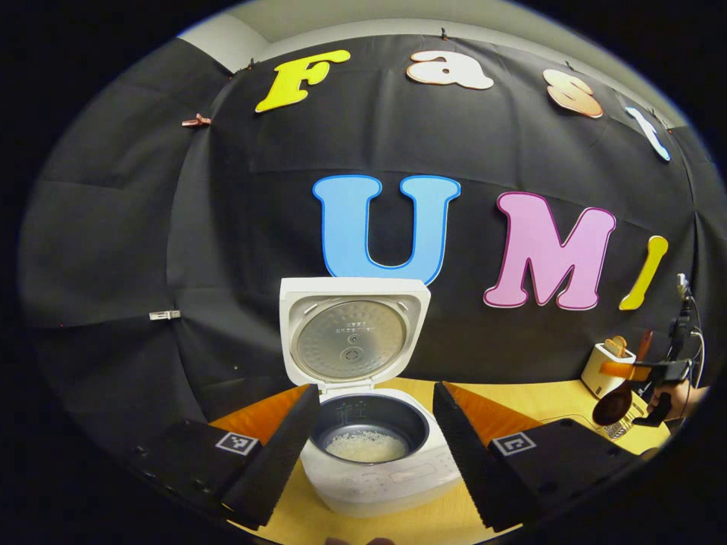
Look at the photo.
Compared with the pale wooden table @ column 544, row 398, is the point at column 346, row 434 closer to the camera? Yep.
